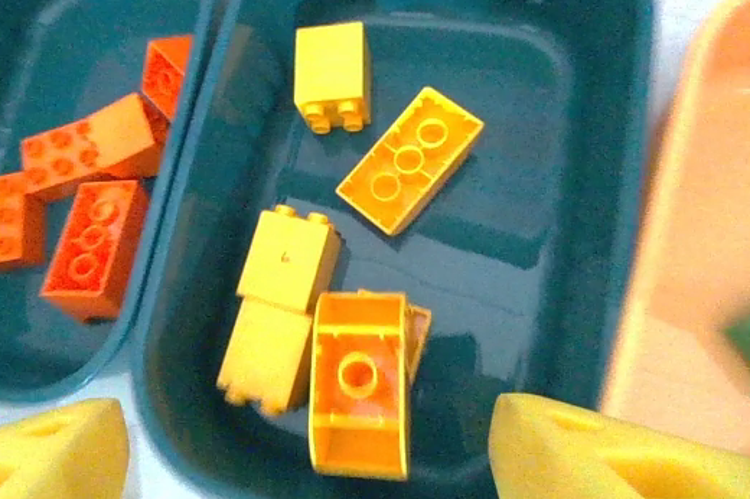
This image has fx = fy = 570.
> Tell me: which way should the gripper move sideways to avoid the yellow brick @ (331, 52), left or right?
left
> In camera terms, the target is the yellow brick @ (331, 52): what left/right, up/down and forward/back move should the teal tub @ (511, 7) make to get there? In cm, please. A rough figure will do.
8 to the left; 2 down; 0 back
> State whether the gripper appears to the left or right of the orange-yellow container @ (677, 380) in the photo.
left
